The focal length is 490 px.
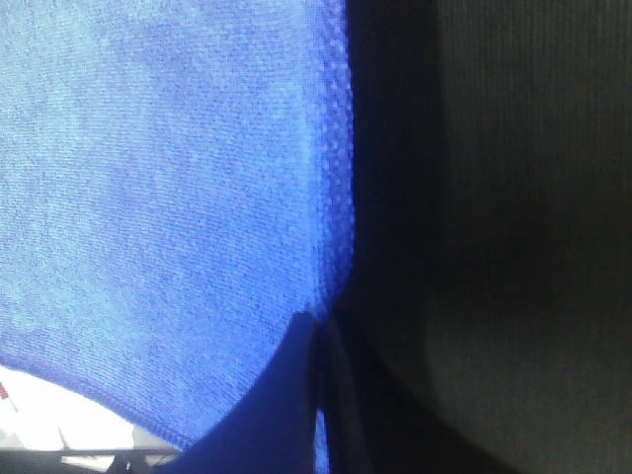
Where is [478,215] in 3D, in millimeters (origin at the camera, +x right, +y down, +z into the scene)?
(41, -1, 126)

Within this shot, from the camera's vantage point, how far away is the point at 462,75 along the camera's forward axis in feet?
0.382

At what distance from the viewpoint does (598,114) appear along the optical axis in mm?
106

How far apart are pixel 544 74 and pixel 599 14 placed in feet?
0.048

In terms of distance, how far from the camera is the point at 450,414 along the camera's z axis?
0.150 metres

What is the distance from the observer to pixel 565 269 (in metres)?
0.120

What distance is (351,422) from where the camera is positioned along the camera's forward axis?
0.238ft

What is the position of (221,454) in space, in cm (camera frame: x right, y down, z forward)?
(-1.2, 3.0, 6.4)

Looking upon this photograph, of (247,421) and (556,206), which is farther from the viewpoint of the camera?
(556,206)

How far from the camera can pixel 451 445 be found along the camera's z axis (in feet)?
0.214

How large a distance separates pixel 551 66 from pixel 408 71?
0.032m

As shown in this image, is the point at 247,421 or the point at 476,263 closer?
the point at 247,421

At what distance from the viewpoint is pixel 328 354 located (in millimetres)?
99

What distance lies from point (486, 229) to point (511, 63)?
0.040 meters

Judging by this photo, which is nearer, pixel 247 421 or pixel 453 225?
pixel 247 421

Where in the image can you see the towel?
[159,178]

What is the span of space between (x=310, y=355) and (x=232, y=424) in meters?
0.025

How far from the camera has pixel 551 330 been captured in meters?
0.127
